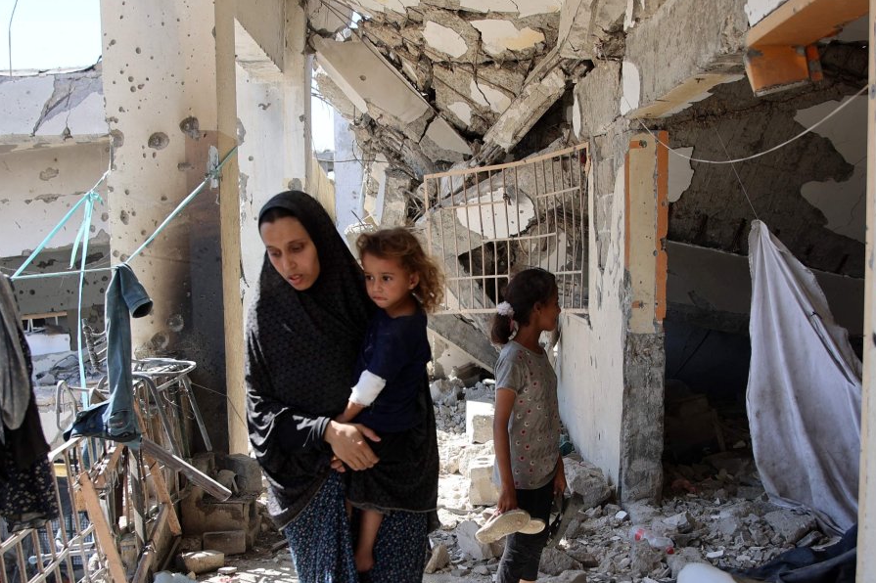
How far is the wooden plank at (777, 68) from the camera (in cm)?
343.2
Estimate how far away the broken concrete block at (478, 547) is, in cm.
493.8
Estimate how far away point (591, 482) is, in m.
5.625
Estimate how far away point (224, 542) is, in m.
4.848
